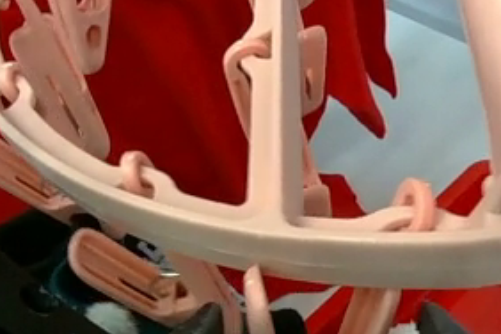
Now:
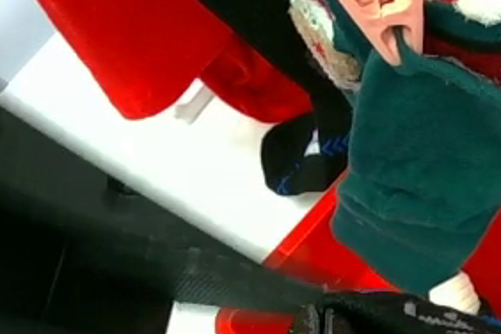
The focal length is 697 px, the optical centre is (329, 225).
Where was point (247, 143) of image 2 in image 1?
out of view
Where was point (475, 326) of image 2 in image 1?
moved
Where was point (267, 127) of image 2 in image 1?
hidden
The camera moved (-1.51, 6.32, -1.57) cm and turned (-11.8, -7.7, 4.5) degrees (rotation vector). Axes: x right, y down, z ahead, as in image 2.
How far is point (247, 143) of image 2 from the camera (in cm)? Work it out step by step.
In image 1: out of view, so can't triangulate
Depth by eye ~ 63.1 cm
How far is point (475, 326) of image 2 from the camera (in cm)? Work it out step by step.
In image 1: it moved, so can't triangulate
Depth by eye ~ 14.7 cm
